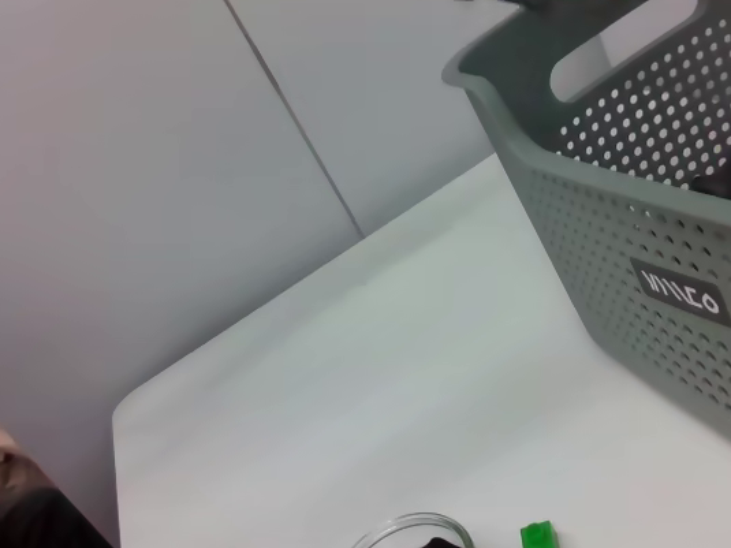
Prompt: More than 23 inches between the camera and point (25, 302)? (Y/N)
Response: Y

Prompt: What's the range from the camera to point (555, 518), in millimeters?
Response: about 420 millimeters

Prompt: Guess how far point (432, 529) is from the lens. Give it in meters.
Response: about 0.453 meters

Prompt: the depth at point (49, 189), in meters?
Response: about 0.743 meters

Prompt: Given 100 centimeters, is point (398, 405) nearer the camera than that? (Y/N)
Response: Y

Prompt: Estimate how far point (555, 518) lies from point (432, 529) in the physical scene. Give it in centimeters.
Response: about 7.0 centimeters

